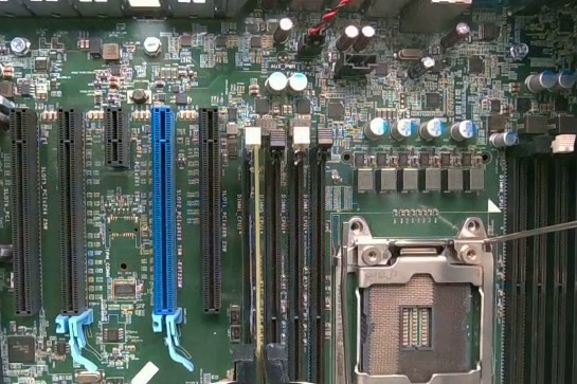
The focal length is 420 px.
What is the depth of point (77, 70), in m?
0.186
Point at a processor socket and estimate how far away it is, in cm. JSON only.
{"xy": [415, 314], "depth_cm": 19.4}
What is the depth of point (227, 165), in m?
0.190
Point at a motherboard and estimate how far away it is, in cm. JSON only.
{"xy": [138, 235], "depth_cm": 19.0}
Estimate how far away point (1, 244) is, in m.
0.180
